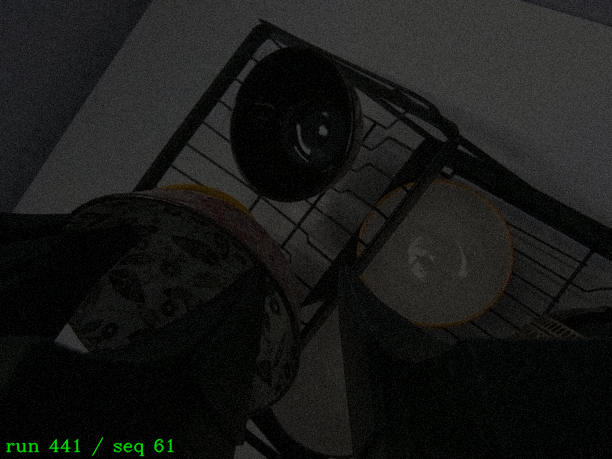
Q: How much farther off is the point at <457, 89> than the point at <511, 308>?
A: around 7.4 centimeters
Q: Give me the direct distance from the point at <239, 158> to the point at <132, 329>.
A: around 16.1 centimeters
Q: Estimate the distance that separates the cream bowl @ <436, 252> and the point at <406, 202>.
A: around 9.6 centimeters
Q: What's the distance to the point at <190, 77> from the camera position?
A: around 51.6 centimeters
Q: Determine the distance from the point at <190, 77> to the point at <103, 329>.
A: around 42.4 centimeters
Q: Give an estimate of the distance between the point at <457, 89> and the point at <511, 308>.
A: around 21.9 centimeters
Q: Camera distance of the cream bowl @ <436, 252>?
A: around 32.1 centimeters
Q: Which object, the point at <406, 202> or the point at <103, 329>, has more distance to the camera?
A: the point at <406, 202>
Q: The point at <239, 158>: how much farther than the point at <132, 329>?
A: around 11.3 centimeters
